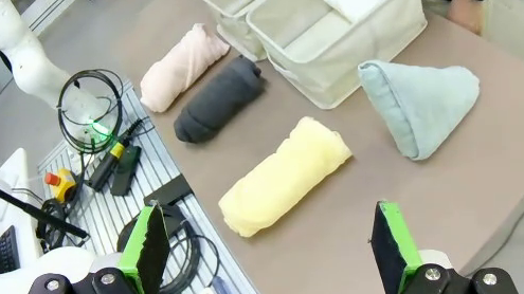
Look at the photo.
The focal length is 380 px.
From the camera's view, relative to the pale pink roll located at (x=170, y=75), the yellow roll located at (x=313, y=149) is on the right.
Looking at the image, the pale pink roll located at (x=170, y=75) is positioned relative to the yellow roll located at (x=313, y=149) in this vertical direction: up.
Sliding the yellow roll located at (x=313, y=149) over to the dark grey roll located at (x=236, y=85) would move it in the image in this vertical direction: up.
